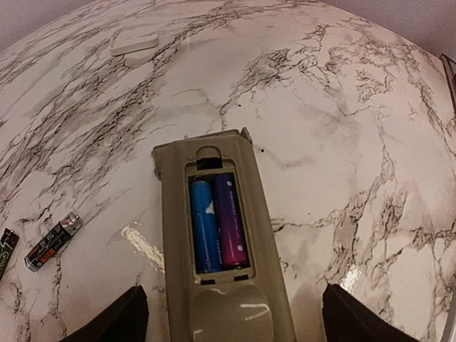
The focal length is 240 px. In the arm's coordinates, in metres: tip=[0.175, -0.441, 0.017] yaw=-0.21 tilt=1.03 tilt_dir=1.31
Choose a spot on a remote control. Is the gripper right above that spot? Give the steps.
Remote control: at (174, 235)
Going straight down, the gripper lands at: (235, 301)
Offset right in the picture ≈ -0.025 m
Offset up in the picture ≈ 0.024 m
Picture right, in the arm's axes = (cos(yaw), sin(yaw)) = (cos(-0.21), sin(-0.21)) = (0.978, -0.208)
Picture up, in the arm's axes = (-sin(yaw), cos(yaw)) = (0.208, 0.978)
Move = offset right * picture right + offset up * picture up = -0.025 * (0.978, -0.208) + 0.024 * (0.208, 0.978) = (-0.019, 0.029) m
Goal = tip + move = (0.175, -0.441) + (-0.019, 0.029) = (0.156, -0.412) m
Distance to move = sqrt((-0.019)^2 + 0.029^2) = 0.035 m
Lined up (within 0.02 m)? 0.035 >= 0.02, so no
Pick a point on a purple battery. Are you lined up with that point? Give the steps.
Purple battery: at (232, 222)
Going straight down, the gripper lands at: (235, 301)
Offset right in the picture ≈ -0.001 m
Offset up in the picture ≈ 0.030 m
Picture right, in the arm's axes = (cos(yaw), sin(yaw)) = (cos(-0.21), sin(-0.21)) = (0.978, -0.208)
Picture up, in the arm's axes = (-sin(yaw), cos(yaw)) = (0.208, 0.978)
Move = offset right * picture right + offset up * picture up = -0.001 * (0.978, -0.208) + 0.030 * (0.208, 0.978) = (0.005, 0.030) m
Goal = tip + move = (0.175, -0.441) + (0.005, 0.030) = (0.180, -0.411) m
Distance to move = sqrt(0.005^2 + 0.030^2) = 0.030 m
Lined up (within 0.02 m)? 0.030 >= 0.02, so no
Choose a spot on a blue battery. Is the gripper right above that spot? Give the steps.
Blue battery: at (205, 226)
Going straight down, the gripper lands at: (235, 301)
Offset right in the picture ≈ -0.012 m
Offset up in the picture ≈ 0.029 m
Picture right, in the arm's axes = (cos(yaw), sin(yaw)) = (cos(-0.21), sin(-0.21)) = (0.978, -0.208)
Picture up, in the arm's axes = (-sin(yaw), cos(yaw)) = (0.208, 0.978)
Move = offset right * picture right + offset up * picture up = -0.012 * (0.978, -0.208) + 0.029 * (0.208, 0.978) = (-0.006, 0.031) m
Goal = tip + move = (0.175, -0.441) + (-0.006, 0.031) = (0.169, -0.410) m
Distance to move = sqrt((-0.006)^2 + 0.031^2) = 0.032 m
Lined up (within 0.02 m)? 0.032 >= 0.02, so no
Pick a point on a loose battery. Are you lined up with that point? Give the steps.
Loose battery: at (53, 241)
Going straight down, the gripper lands at: (235, 301)
Offset right in the picture ≈ -0.095 m
Offset up in the picture ≈ 0.021 m
Picture right, in the arm's axes = (cos(yaw), sin(yaw)) = (cos(-0.21), sin(-0.21)) = (0.978, -0.208)
Picture up, in the arm's axes = (-sin(yaw), cos(yaw)) = (0.208, 0.978)
Move = offset right * picture right + offset up * picture up = -0.095 * (0.978, -0.208) + 0.021 * (0.208, 0.978) = (-0.089, 0.040) m
Goal = tip + move = (0.175, -0.441) + (-0.089, 0.040) = (0.086, -0.401) m
Distance to move = sqrt((-0.089)^2 + 0.040^2) = 0.098 m
Lined up (within 0.02 m)? 0.098 >= 0.02, so no
